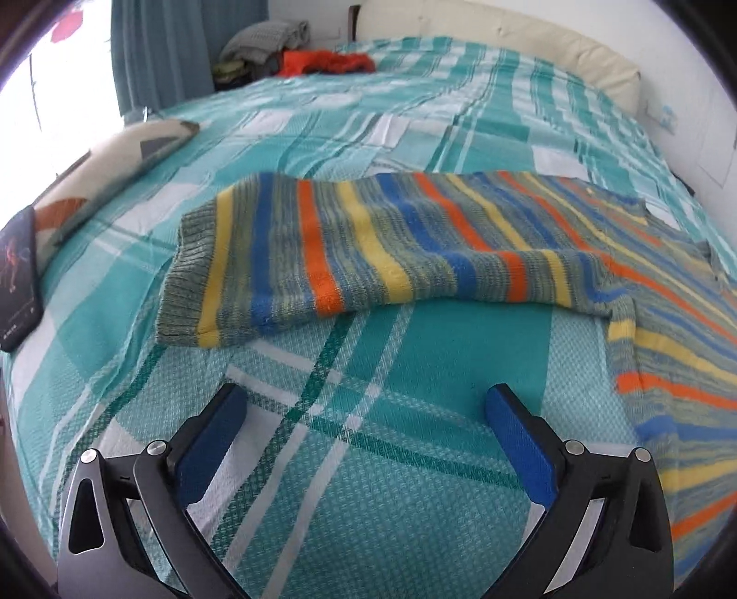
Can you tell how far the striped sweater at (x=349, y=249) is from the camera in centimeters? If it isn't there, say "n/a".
13.0 centimetres

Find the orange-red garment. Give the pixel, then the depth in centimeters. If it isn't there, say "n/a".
(x=327, y=62), 79.7 centimetres

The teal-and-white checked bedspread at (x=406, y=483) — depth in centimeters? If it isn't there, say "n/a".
7.4 centimetres

